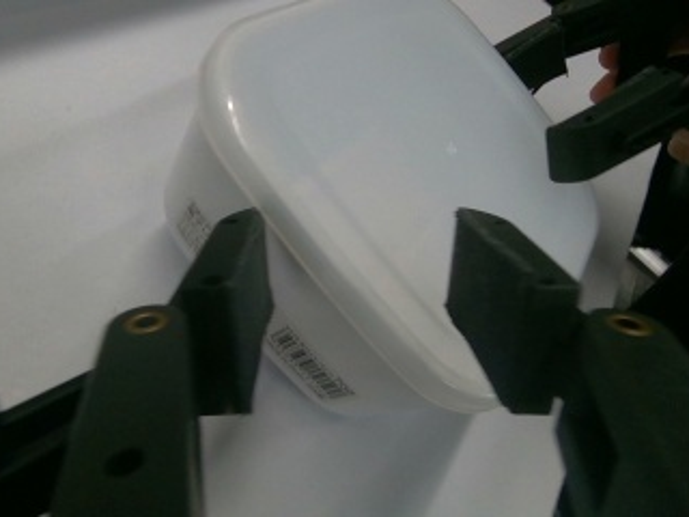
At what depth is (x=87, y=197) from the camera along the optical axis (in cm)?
15.4

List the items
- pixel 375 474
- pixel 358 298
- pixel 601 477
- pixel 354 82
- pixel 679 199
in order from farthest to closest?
1. pixel 679 199
2. pixel 375 474
3. pixel 354 82
4. pixel 358 298
5. pixel 601 477

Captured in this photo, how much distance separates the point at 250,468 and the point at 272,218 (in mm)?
79

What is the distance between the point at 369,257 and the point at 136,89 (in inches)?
5.48

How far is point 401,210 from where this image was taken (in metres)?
0.12

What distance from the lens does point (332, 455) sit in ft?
0.49

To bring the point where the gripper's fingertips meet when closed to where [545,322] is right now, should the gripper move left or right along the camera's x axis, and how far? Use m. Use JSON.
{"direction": "right", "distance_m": 0.031}

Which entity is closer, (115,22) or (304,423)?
(304,423)

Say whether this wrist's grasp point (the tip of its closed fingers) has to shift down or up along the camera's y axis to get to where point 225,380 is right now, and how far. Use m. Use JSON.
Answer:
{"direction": "down", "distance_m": 0.025}

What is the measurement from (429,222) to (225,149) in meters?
0.06

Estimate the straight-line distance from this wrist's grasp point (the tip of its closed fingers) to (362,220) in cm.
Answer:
0.5

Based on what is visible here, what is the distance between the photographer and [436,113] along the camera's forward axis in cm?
15.0

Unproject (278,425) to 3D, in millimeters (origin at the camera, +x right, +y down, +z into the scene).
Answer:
(-21, 52, 146)

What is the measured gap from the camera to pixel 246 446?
13.9 centimetres

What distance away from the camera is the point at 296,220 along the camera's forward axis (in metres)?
0.10

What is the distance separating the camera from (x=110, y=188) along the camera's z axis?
0.16 m

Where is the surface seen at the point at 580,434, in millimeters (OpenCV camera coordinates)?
(34, 25, 68)

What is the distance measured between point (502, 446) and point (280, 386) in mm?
92

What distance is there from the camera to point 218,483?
0.428 ft

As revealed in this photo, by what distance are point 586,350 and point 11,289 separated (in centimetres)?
14.4

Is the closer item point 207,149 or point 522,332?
point 522,332

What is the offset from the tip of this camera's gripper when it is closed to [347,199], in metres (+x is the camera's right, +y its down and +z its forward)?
(-0.001, -0.009, 0.001)

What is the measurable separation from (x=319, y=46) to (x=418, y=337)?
0.08 meters

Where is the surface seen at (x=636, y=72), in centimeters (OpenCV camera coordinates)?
(12.4, -7.9, 20.1)

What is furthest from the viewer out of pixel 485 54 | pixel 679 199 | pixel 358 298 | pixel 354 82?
pixel 679 199

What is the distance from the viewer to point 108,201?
0.16 m
